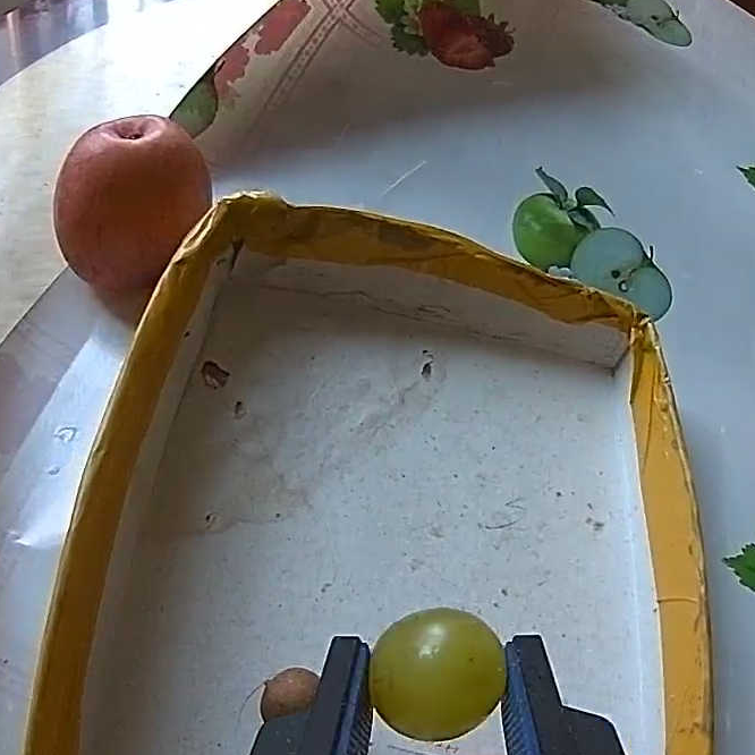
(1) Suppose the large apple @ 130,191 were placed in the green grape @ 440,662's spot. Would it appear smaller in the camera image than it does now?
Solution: no
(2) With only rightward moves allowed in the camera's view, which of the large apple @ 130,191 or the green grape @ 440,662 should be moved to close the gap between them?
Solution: the large apple
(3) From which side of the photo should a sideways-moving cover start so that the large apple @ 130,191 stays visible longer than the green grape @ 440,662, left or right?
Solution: right
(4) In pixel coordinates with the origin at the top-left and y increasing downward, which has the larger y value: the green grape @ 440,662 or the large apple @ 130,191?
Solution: the green grape
